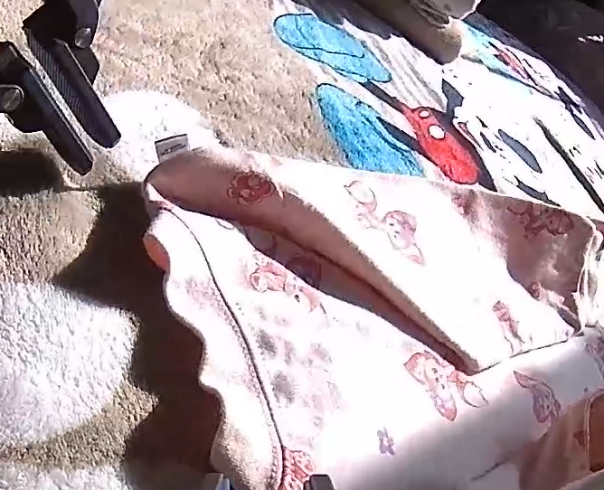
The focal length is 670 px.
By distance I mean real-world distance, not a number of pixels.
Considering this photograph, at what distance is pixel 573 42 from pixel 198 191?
149.6 cm

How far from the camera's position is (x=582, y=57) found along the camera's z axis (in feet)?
4.819

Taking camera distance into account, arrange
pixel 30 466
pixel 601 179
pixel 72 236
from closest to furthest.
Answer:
pixel 30 466
pixel 72 236
pixel 601 179

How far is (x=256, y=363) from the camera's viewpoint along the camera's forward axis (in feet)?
0.766

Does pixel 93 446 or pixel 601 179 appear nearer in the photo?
pixel 93 446

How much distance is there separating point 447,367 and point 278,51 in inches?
9.40

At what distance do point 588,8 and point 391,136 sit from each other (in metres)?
1.495

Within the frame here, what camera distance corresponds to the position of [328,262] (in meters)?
0.302

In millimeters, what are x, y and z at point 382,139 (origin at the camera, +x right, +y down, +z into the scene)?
(52, -69, 435)

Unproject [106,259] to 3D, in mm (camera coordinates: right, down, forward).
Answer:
(-70, 5, 235)

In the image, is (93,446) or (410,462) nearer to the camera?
(93,446)

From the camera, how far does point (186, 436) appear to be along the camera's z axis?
208 millimetres

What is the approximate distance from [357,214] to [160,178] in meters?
0.097

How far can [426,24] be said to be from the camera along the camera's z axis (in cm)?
68.0

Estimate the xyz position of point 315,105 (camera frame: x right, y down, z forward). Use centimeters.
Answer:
(0.8, -8.6, 40.9)

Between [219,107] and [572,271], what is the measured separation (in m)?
0.259

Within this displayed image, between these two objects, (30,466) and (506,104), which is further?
(506,104)

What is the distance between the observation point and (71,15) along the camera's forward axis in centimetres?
21.1

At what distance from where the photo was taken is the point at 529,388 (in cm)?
33.6

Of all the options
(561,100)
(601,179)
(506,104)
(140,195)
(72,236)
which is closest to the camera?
(72,236)

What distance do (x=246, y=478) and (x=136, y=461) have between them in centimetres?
3.4

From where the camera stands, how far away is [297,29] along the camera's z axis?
1.580ft

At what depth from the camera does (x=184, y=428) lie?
0.688 feet
